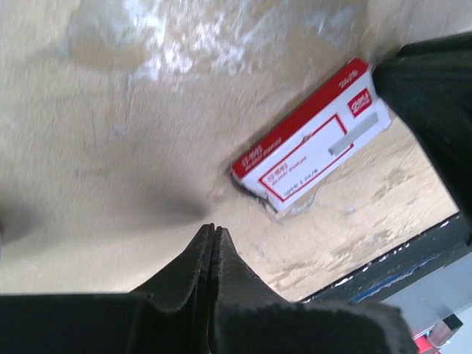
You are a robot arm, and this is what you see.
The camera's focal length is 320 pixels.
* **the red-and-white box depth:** 0.132m
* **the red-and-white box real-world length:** 0.066m
